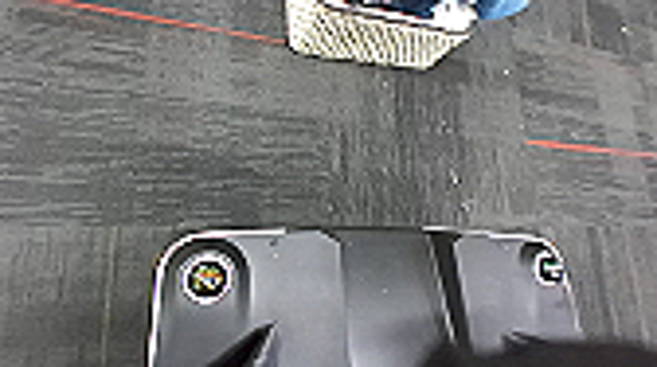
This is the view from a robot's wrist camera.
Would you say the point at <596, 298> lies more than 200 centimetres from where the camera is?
No
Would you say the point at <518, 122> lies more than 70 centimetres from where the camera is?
Yes
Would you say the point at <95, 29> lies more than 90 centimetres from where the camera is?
No
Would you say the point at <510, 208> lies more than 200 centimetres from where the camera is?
No
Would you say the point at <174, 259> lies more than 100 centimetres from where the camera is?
No
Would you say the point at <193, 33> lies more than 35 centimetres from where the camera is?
Yes
